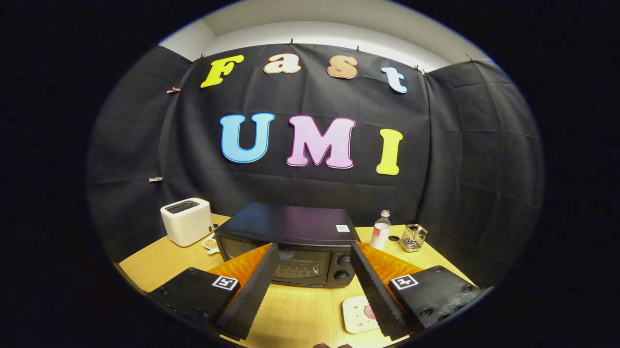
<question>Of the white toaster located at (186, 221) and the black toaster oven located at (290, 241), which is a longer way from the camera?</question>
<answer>white toaster</answer>
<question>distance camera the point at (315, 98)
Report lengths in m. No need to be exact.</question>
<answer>0.81</answer>
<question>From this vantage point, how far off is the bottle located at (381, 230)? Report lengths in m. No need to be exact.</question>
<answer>0.50</answer>
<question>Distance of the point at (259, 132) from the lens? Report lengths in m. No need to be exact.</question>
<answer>0.80</answer>
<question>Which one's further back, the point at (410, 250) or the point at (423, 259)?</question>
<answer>point at (410, 250)</answer>
